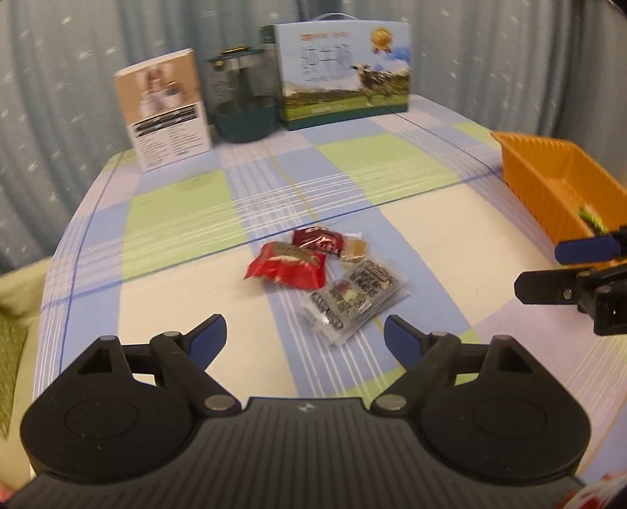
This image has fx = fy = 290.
| z offset the point at (323,88) from the point at (481,285) | 23.7cm |
| the point at (347,172) distance to camera | 37.8cm |
| depth of the point at (204,203) | 35.3cm |
| lens-to-point at (474,170) distance | 37.4cm |
| the point at (347,172) → the point at (137,205) length | 29.9cm |
| camera range to the point at (546,317) | 19.6cm |
